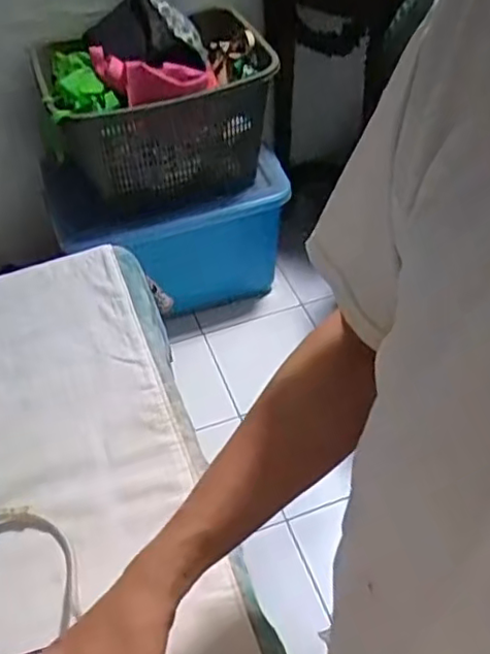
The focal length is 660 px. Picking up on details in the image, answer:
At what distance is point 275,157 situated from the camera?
1.63m

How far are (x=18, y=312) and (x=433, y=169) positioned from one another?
62.9 cm

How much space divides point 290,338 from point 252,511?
1385mm

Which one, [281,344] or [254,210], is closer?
[254,210]

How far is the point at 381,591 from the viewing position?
0.33 meters

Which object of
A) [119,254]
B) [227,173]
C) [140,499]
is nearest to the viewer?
[140,499]

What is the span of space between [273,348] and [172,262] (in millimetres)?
395

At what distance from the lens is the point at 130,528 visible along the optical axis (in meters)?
0.63

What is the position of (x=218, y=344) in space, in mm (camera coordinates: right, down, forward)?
(-73, 46, 1777)

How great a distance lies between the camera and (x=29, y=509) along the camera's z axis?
639mm

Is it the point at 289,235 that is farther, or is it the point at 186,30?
the point at 289,235

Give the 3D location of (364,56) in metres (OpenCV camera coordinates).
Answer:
(0.283, -0.641, 1.573)

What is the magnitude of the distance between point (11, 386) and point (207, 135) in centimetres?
93.0

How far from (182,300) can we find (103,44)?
0.63 meters

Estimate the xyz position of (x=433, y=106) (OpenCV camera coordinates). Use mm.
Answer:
(80, -93, 282)

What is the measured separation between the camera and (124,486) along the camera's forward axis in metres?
0.66

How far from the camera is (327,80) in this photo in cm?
158.1

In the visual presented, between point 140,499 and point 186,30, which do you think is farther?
point 186,30

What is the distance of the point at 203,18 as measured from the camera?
1588 mm

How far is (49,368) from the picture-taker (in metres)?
0.76

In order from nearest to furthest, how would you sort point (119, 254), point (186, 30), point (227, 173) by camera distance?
point (119, 254) < point (186, 30) < point (227, 173)

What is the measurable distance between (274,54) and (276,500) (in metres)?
1.25

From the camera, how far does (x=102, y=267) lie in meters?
0.85
